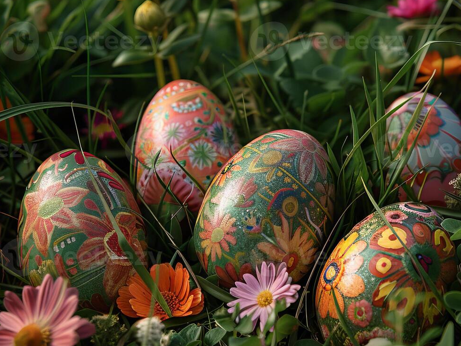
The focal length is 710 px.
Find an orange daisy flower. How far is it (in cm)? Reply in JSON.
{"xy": [168, 289], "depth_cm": 27.4}
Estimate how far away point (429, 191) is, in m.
0.296
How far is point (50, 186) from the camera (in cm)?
27.1
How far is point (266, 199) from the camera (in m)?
0.268
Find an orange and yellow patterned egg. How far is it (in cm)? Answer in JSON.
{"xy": [385, 277], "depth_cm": 24.7}
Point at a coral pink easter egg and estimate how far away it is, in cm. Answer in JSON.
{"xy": [184, 142], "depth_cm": 29.9}
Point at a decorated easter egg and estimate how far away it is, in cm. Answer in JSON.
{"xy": [78, 226], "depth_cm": 26.5}
